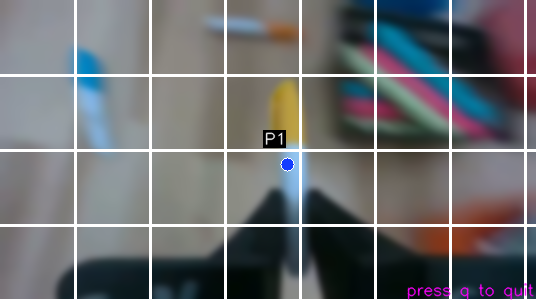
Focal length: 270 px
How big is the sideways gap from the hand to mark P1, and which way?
Left 0.4 centimetres
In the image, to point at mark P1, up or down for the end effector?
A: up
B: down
A
